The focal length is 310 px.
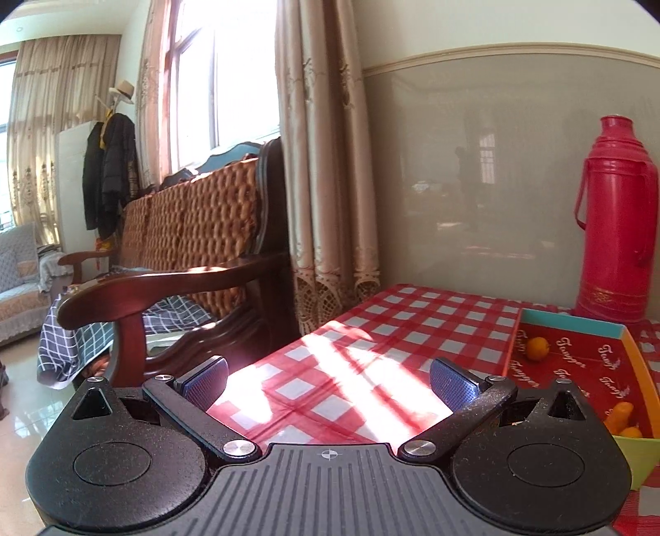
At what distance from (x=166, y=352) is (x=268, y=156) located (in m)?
0.554

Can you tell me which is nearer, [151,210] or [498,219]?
[498,219]

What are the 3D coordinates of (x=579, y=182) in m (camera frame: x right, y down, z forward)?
(0.487, -0.201, 0.427)

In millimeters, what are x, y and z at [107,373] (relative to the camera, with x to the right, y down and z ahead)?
(-462, 183, 503)

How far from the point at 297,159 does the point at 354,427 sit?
583 millimetres

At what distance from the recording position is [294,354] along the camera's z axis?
41.2 cm

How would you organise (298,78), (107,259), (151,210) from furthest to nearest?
(107,259) → (151,210) → (298,78)

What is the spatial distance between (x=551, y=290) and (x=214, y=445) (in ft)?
2.176

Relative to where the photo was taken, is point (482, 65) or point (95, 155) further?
point (95, 155)

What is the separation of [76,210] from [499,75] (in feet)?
9.800

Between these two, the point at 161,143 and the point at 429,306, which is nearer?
the point at 429,306

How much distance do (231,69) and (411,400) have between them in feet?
4.881

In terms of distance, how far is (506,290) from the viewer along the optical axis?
581 millimetres

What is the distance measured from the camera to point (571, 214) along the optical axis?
0.456 m

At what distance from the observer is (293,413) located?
294 mm

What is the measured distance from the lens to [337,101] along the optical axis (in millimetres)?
621

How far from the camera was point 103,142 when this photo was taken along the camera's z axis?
1.565 m

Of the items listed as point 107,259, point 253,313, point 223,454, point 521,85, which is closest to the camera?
point 223,454

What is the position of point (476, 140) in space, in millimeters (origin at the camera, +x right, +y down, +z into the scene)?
(311, -306, 547)

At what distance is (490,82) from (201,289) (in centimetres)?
76.5

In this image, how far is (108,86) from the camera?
2.270 meters

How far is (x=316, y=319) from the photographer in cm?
73.1

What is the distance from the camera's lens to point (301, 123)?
63.4 centimetres
